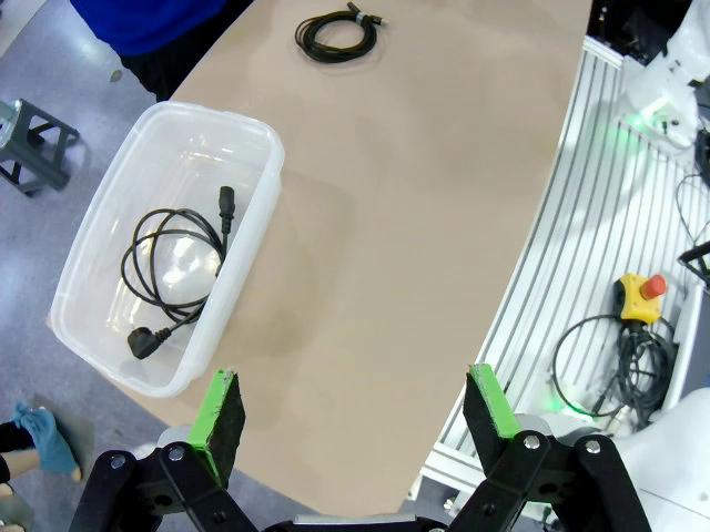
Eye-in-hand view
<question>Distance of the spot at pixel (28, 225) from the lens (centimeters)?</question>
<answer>About 151.7 cm.</answer>
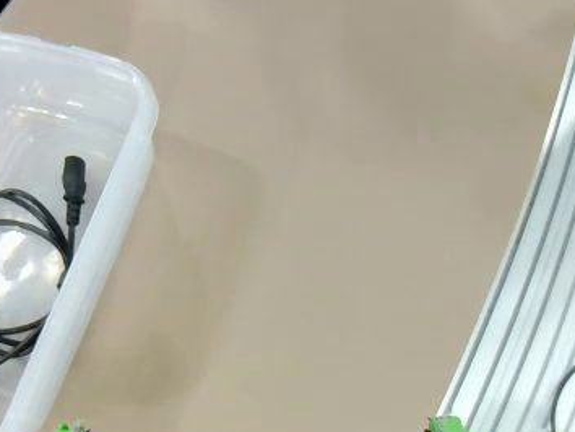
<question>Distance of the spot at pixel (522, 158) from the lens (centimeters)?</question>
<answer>About 55.6 cm.</answer>
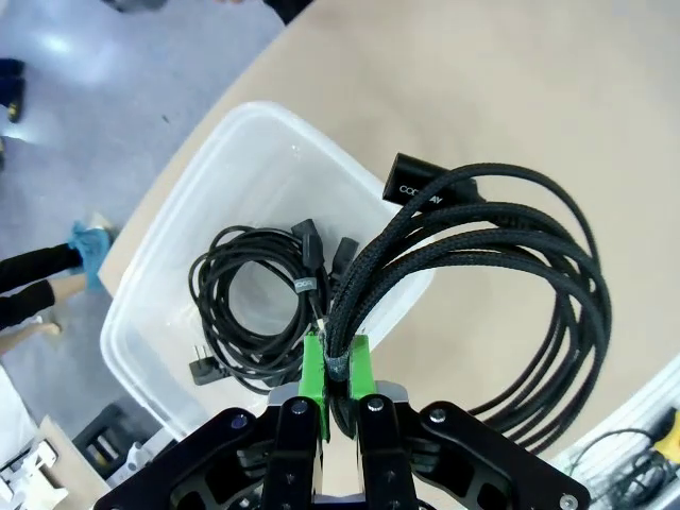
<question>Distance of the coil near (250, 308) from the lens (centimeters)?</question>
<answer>About 42.8 cm.</answer>
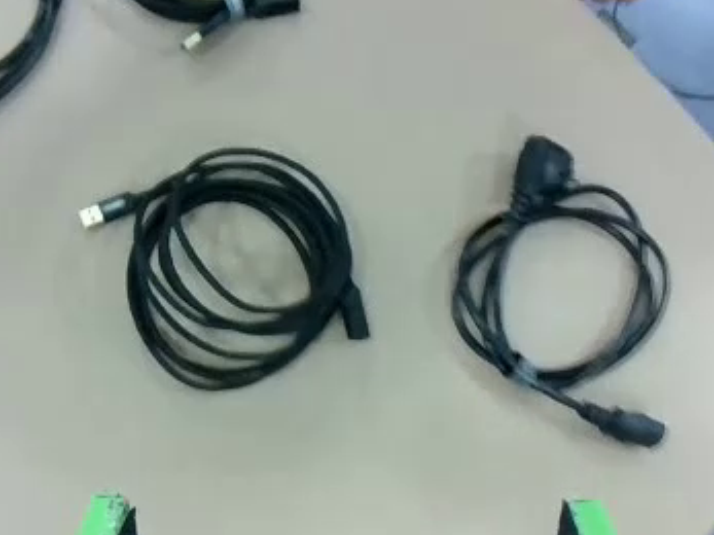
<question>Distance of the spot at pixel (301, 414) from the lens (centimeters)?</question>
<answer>About 44.0 cm.</answer>
